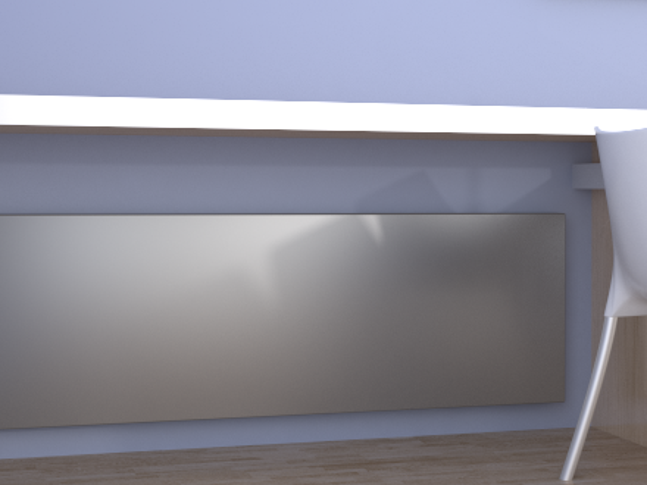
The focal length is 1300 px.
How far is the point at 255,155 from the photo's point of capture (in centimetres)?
330

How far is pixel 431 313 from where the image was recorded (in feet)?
11.0

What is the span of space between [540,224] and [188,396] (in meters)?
1.02

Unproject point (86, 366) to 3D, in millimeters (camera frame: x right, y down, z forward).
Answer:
(-563, 294, 3127)

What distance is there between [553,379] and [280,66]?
1096 mm

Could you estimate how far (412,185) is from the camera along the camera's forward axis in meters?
3.42

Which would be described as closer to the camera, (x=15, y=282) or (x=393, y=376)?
(x=15, y=282)

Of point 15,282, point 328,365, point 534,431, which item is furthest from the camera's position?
point 534,431

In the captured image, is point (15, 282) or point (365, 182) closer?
point (15, 282)

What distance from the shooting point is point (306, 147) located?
3.33 m

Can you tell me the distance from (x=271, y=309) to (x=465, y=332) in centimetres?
52

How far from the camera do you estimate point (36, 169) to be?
10.3 feet

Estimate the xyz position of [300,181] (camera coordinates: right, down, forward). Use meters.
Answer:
(-0.06, -0.16, 3.33)

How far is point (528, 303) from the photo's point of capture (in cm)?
343

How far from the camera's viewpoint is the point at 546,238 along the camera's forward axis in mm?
3440

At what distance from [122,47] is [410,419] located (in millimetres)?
1214

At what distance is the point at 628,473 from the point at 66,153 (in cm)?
153

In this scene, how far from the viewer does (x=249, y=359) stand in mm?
3236

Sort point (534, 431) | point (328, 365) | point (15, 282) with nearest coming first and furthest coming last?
point (15, 282) < point (328, 365) < point (534, 431)

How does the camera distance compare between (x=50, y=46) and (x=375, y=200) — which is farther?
(x=375, y=200)

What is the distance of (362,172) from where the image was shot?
3379 millimetres

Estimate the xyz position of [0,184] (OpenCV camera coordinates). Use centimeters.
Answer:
(-77, -14, 313)

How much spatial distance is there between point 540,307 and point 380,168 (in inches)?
22.2
